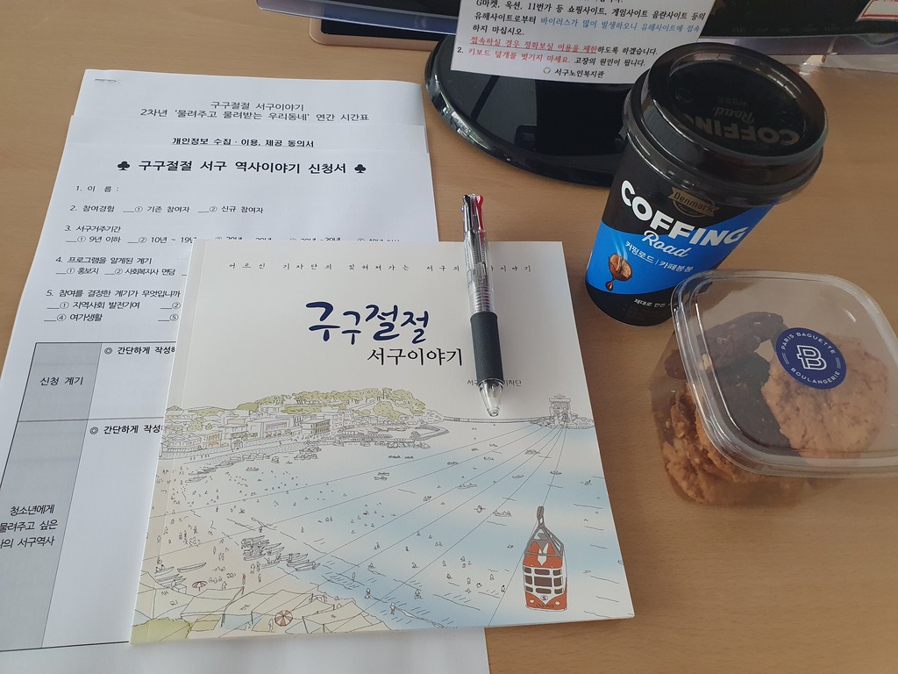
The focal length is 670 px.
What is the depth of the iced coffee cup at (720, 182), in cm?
32.5
